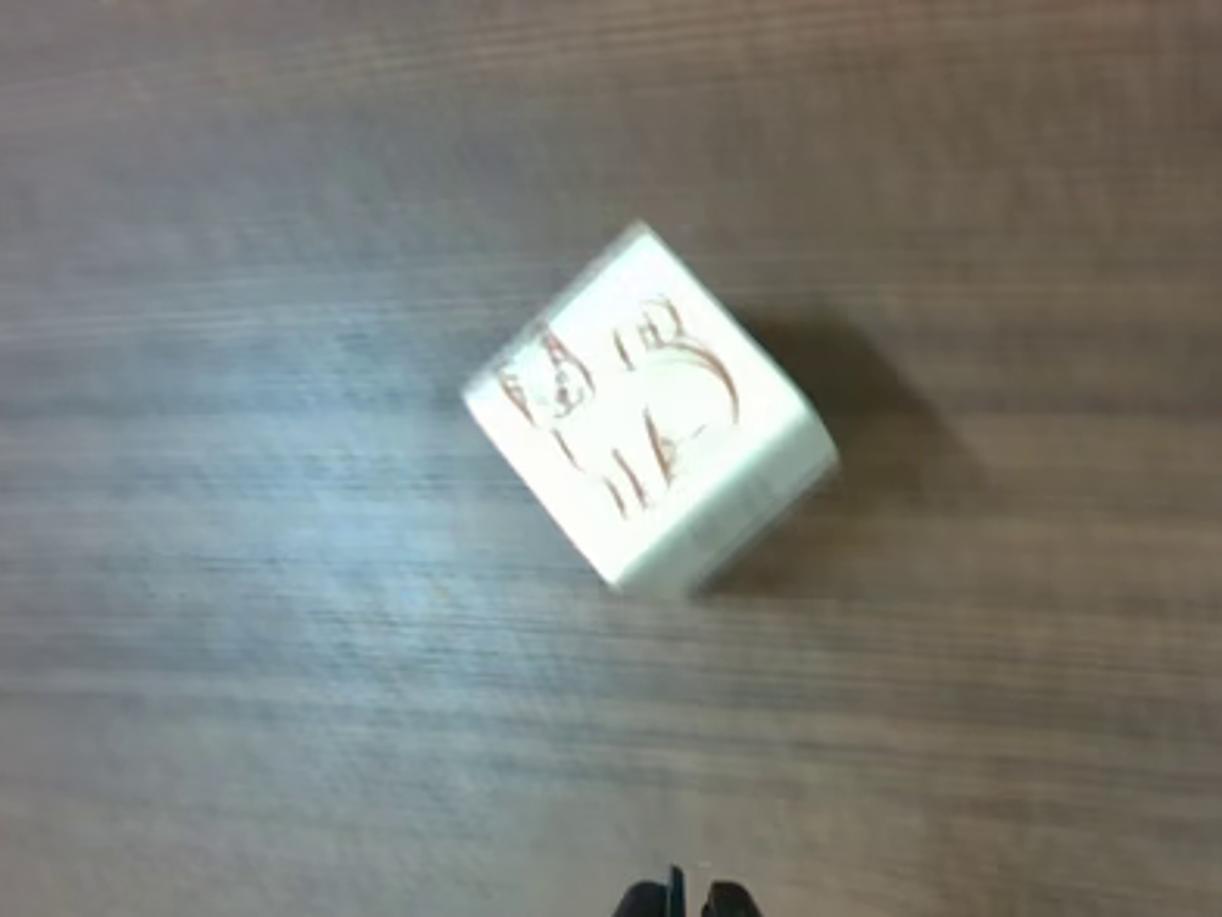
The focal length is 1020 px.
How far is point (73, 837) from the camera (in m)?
0.17
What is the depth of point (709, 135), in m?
0.15
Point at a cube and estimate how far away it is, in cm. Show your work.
Position in the image: (653, 425)
Endpoints: (548, 511), (747, 335)
Size in the image = sqrt((747 - 548)^2 + (511 - 335)^2) = 266 px
True size ≈ 3.0 cm
Depth = focal length * true size / size in the image = 1020 * 3.0 / 266 = 11.5 cm
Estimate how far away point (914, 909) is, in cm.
13.4
